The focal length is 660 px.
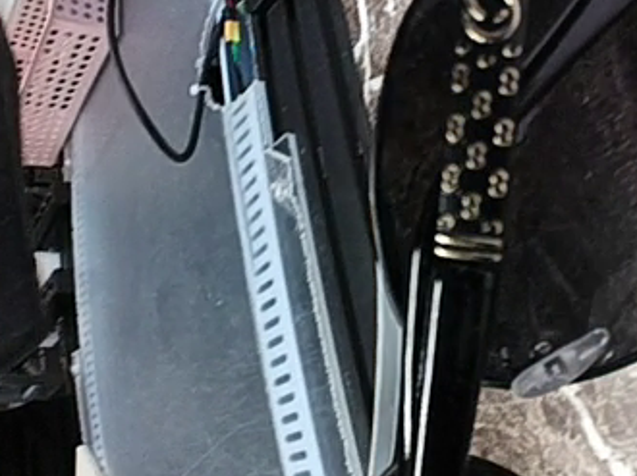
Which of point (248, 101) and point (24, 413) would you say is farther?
point (24, 413)

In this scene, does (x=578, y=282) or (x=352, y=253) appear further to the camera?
(x=352, y=253)

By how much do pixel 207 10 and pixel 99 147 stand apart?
0.850ft

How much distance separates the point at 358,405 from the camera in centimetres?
31.3

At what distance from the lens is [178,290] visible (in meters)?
0.478

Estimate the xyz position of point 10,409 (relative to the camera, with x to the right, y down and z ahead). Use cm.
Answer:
(-47.2, 26.0, 91.6)

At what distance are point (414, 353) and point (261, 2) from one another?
1.218 feet

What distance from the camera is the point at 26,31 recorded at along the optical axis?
0.829 m

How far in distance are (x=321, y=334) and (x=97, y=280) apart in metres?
0.390

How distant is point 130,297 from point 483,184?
0.535 metres

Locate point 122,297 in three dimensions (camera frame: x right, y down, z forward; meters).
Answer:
(-0.177, 0.054, 0.581)

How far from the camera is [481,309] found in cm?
6.9

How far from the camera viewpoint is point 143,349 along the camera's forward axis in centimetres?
53.3

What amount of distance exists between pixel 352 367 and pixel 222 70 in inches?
9.21

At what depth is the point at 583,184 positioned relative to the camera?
8.7 centimetres

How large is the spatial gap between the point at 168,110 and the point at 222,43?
0.096m

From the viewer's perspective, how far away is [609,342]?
0.290 feet

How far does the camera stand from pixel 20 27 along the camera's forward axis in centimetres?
83.4

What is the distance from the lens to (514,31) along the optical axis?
0.063 meters

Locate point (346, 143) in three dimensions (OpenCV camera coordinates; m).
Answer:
(0.014, -0.048, 0.332)

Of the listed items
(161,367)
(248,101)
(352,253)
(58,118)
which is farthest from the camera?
(58,118)

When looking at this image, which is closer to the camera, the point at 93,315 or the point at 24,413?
the point at 93,315

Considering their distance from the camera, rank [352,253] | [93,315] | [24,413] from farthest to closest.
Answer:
[24,413] > [93,315] > [352,253]
